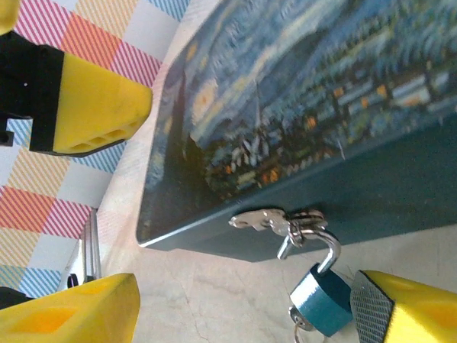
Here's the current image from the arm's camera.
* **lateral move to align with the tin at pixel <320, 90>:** Right by 0.8 inches
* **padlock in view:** Yes
